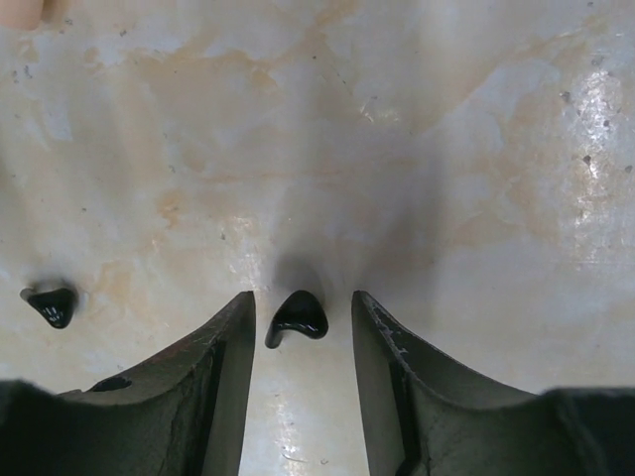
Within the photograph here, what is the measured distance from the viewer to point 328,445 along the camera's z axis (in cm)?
17.8

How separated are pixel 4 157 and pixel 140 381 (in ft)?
0.51

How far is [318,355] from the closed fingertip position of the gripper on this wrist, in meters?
0.03

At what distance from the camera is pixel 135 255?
0.571ft

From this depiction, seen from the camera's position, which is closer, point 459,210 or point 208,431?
point 208,431

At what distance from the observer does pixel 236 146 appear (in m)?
0.14

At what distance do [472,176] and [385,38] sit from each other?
0.154 feet

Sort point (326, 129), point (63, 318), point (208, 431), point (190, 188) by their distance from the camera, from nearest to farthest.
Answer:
point (208, 431), point (326, 129), point (190, 188), point (63, 318)

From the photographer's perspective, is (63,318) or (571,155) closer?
(571,155)

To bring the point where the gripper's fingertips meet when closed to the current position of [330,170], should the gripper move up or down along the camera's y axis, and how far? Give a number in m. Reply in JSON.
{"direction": "up", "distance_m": 0.043}

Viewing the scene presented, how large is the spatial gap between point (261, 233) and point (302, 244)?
0.01 metres

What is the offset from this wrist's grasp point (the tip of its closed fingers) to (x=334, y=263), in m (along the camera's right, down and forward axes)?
(0.011, -0.013, 0.001)

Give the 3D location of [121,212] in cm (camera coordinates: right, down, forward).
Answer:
(-7.7, -1.0, 16.9)

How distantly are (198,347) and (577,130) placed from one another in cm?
11.2

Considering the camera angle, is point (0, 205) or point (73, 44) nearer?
point (73, 44)

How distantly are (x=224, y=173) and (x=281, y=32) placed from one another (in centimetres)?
4.9

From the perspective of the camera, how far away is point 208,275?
0.17 m

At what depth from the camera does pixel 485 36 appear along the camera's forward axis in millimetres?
114

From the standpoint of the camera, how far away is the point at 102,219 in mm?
172

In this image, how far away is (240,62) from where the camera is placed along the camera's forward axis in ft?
0.45

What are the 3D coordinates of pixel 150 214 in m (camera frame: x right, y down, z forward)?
(-0.064, -0.009, 0.165)

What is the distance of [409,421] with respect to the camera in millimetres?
62

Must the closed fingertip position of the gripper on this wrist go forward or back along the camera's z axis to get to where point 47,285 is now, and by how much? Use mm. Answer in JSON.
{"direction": "forward", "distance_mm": 46}

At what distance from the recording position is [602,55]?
0.11 metres

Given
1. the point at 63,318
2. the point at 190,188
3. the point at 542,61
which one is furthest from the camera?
the point at 63,318

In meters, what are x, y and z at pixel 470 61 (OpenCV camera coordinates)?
(0.042, -0.048, 0.117)

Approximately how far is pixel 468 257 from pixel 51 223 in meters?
0.17
